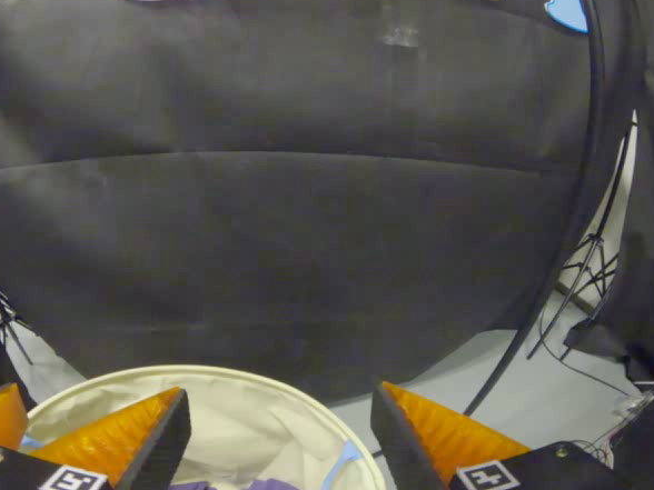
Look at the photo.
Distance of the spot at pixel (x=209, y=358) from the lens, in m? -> 0.66
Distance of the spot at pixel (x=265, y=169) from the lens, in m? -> 0.51
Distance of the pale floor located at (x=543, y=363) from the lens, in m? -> 1.07
